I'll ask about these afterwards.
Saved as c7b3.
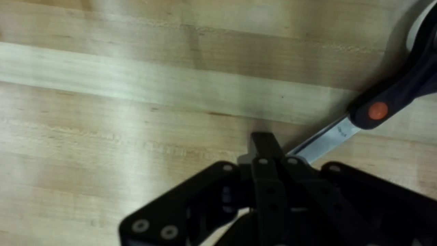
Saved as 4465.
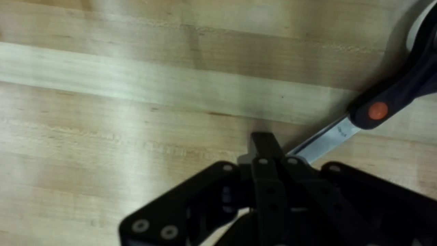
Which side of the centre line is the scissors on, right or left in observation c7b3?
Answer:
Right
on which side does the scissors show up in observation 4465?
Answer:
Right
